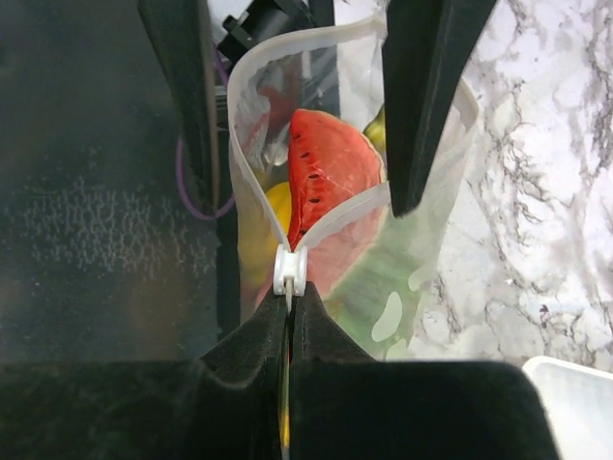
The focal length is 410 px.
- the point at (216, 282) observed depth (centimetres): 48.0
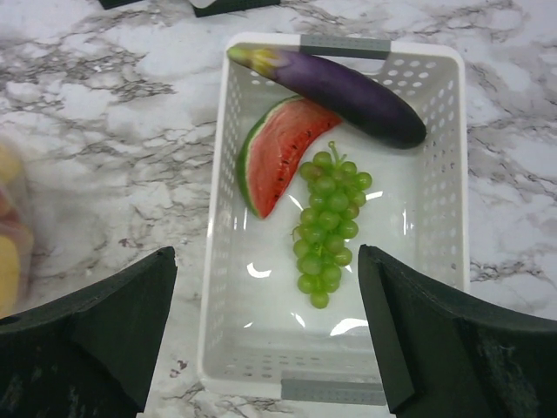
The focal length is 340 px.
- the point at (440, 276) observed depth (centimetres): 30.7
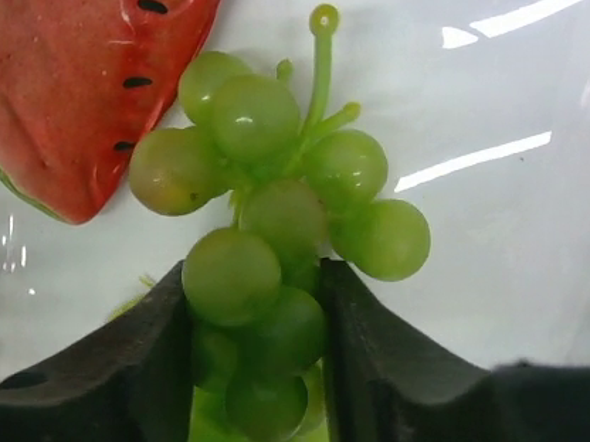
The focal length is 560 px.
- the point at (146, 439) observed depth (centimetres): 7.6
